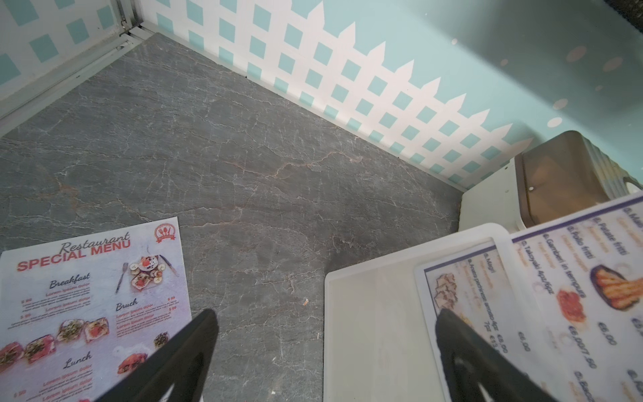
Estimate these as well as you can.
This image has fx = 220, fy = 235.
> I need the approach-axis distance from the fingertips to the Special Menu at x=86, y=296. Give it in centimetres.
It's 9.1 centimetres.
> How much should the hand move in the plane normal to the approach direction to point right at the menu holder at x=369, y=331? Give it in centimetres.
The gripper should go 4.7 centimetres to the right and 13.6 centimetres down.
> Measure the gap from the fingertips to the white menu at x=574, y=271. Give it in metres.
I'd put it at 0.165 metres.
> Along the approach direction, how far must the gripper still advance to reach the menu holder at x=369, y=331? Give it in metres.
0.087 metres along the approach axis.
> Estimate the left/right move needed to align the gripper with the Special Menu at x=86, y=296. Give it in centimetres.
It comes to 23.1 centimetres to the left.
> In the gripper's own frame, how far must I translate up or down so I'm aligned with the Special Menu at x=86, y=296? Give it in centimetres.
It's 9.3 centimetres down.
